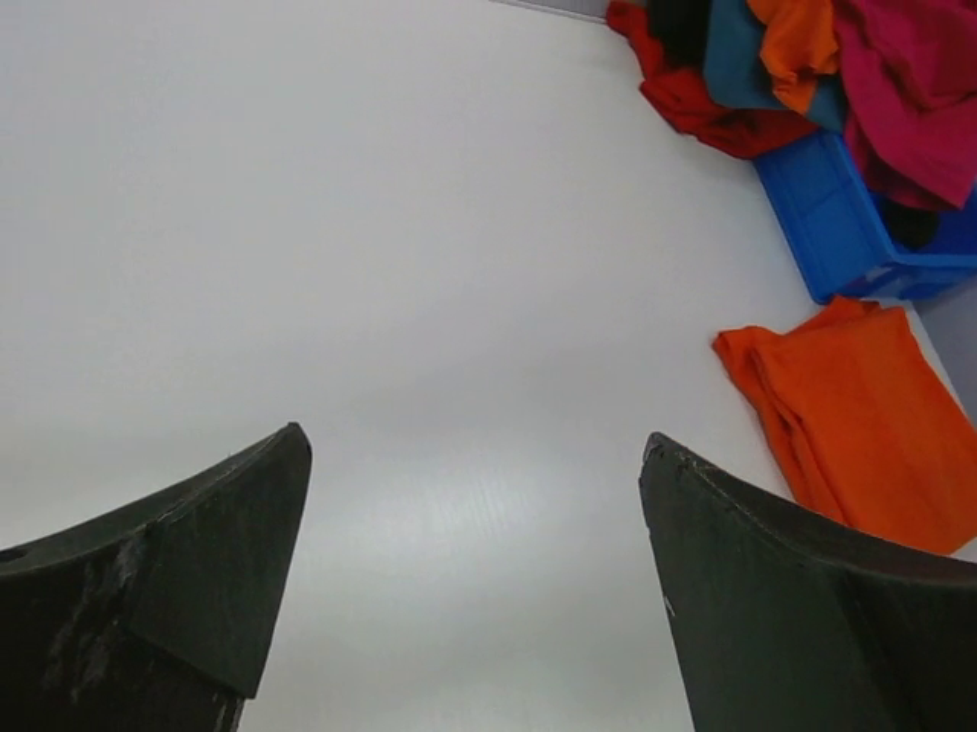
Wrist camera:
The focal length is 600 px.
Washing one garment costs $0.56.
**Question:** Quick sanity check: is the folded orange t-shirt near (855, 435) closer than 26 centimeters to the end effector tips?
**Answer:** No.

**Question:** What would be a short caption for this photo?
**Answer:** Gripper above a white table with colourful clothes

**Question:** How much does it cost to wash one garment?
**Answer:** $0.56

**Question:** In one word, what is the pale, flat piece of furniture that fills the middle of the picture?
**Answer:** table

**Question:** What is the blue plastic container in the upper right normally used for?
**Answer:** holding or storing items

